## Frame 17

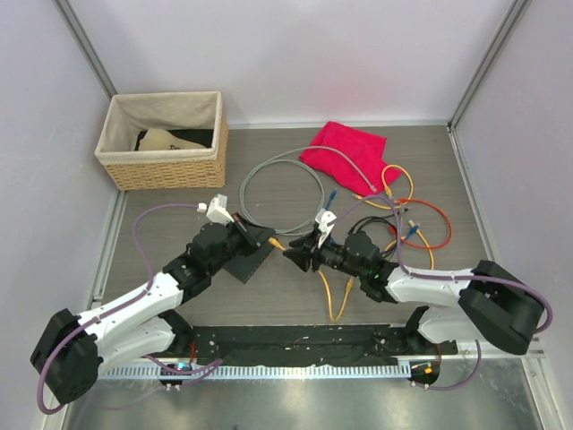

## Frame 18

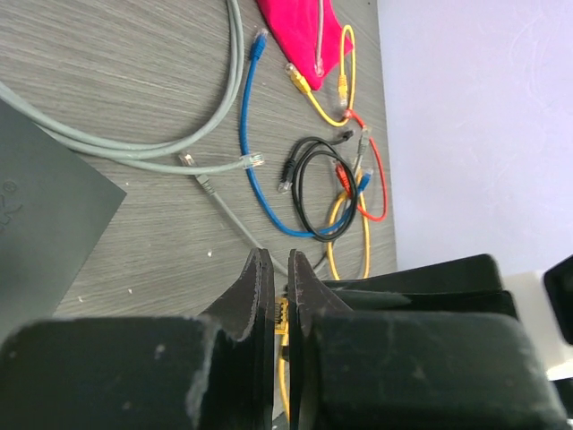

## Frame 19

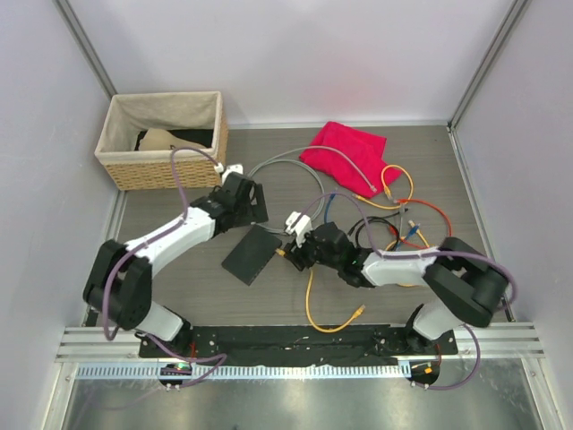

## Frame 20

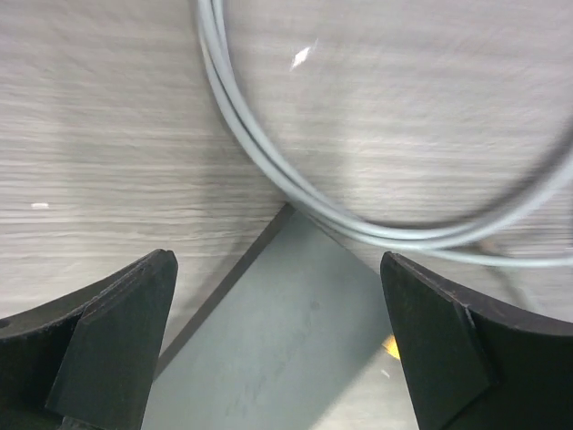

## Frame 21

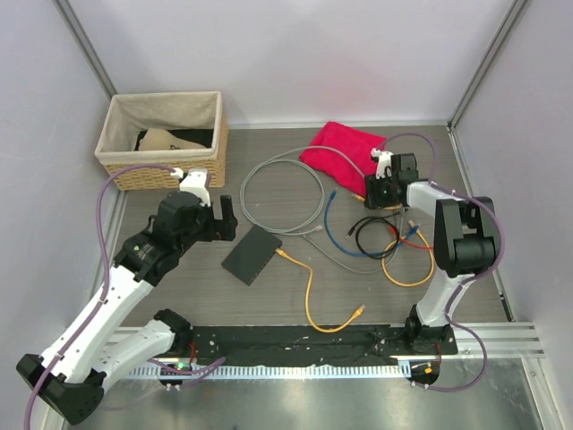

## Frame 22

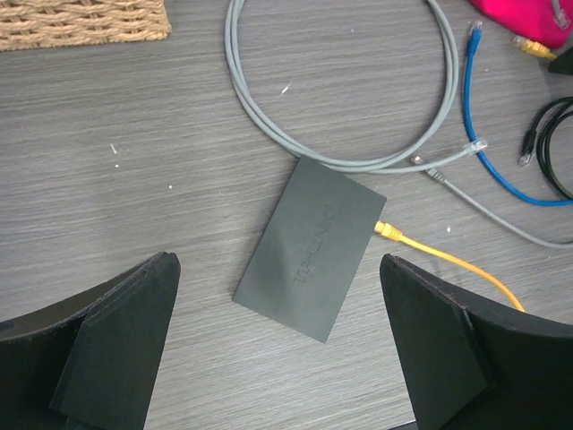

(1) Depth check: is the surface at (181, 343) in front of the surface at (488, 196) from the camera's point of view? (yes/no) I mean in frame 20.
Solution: Yes.
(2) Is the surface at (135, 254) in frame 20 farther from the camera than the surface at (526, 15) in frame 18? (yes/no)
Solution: No.
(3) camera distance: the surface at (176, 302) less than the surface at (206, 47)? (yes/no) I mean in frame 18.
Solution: Yes.
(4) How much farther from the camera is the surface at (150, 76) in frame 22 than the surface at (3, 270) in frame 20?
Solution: 16.6 cm.
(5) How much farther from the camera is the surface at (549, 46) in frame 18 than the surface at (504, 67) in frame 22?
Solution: 17.2 cm.
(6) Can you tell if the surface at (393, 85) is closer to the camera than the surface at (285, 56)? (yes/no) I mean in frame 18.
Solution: No.
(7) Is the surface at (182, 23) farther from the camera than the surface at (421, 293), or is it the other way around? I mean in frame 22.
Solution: The surface at (182, 23).
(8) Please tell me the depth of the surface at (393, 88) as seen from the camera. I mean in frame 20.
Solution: 20.8 cm.
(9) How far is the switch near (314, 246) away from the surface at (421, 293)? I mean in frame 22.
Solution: 23.9 cm.
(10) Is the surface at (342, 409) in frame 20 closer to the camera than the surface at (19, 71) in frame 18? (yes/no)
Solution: No.
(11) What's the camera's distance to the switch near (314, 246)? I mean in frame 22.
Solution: 34.3 cm.
